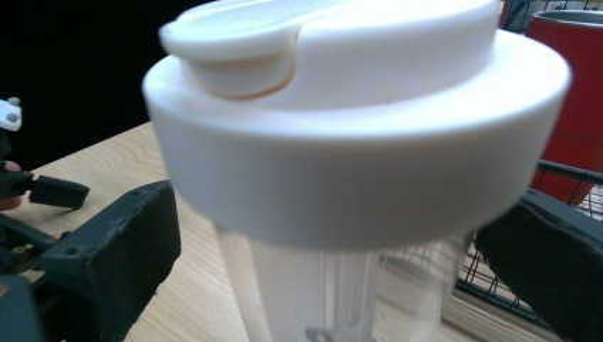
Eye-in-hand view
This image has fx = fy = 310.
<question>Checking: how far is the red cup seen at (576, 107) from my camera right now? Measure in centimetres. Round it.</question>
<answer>19 centimetres</answer>
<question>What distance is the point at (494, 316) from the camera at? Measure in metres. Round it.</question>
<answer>0.18 metres</answer>
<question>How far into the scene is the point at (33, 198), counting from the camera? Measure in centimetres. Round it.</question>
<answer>26 centimetres</answer>
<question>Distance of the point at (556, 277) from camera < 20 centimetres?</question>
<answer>yes</answer>
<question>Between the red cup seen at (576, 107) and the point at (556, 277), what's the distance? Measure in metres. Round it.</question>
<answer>0.18 metres</answer>
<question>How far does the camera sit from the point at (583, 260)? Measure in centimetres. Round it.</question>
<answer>6 centimetres</answer>
